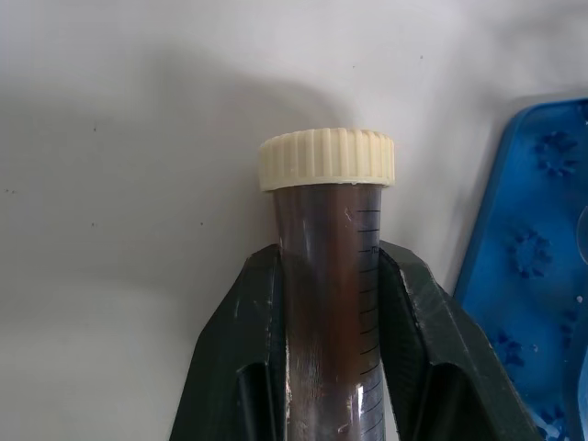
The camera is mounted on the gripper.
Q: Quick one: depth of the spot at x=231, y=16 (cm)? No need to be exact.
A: 10 centimeters.
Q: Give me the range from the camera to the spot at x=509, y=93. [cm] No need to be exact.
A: 13 centimeters.
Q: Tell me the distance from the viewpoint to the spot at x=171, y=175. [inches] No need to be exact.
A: 4 inches.
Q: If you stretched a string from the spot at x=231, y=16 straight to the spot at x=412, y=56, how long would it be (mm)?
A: 60 millimeters.
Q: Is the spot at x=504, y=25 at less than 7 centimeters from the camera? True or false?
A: False.
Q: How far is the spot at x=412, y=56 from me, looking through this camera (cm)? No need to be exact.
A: 12 centimeters.
